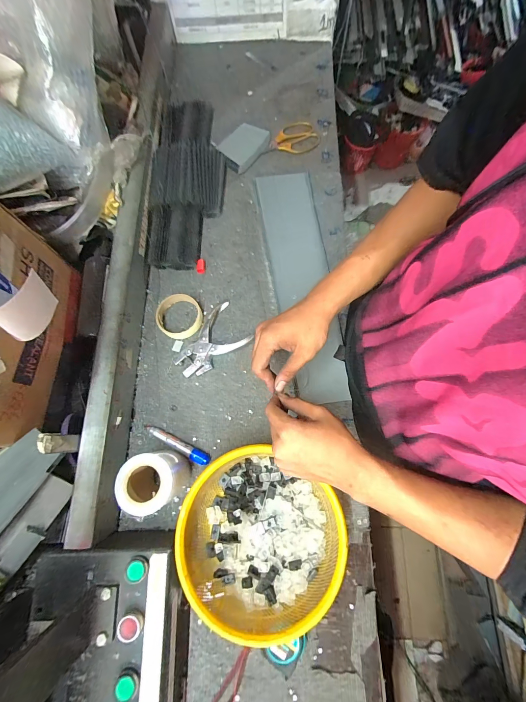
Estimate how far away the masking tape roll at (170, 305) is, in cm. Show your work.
Opposite edges: (155, 317), (203, 317)
Real size across the view ≈ 9.6 cm
Size in pixels = 203 - 155 = 48 px
Focal length ≈ 290 px
Depth = focal length * real size / size in pixels = 290 * 9.6 / 48 = 58.0 cm
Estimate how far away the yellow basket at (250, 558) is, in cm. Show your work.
Opposite edges: (261, 444), (261, 649)
Real size across the view ≈ 30.4 cm
Size in pixels = 649 - 444 = 205 px
Depth = focal length * real size / size in pixels = 290 * 30.4 / 205 = 43.0 cm
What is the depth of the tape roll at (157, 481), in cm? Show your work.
Opposite edges: (114, 481), (190, 481)
Real size across the view ≈ 11.8 cm
Size in pixels = 190 - 114 = 76 px
Depth = focal length * real size / size in pixels = 290 * 11.8 / 76 = 45.0 cm
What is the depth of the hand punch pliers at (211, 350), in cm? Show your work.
Opposite edges: (196, 376), (252, 334)
Real size across the view ≈ 13.5 cm
Size in pixels = sqrt((252 - 196)^2 + (376 - 334)^2) = 70 px
Depth = focal length * real size / size in pixels = 290 * 13.5 / 70 = 55.9 cm
